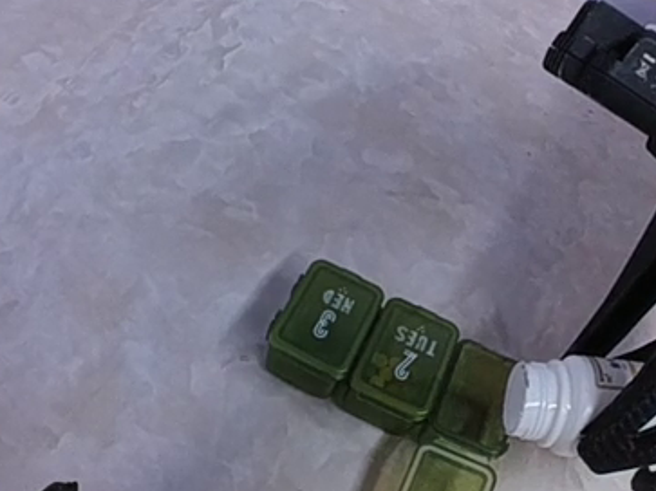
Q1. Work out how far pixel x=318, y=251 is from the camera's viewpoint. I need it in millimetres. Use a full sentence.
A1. From the viewpoint of this photo, pixel x=318, y=251 is 260 millimetres away.

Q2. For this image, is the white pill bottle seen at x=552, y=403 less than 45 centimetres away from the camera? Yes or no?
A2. yes

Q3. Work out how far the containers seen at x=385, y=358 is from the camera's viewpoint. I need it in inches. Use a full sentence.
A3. The distance from the camera to the containers seen at x=385, y=358 is 8.2 inches.

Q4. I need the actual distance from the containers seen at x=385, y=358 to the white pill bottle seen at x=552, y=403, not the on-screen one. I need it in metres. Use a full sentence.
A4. Measured in 3D, the distance from the containers seen at x=385, y=358 to the white pill bottle seen at x=552, y=403 is 0.056 metres.

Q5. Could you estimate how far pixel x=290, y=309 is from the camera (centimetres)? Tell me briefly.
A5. Pixel x=290, y=309 lies at roughly 21.1 centimetres from the camera.

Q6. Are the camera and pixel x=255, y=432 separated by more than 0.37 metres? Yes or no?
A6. no

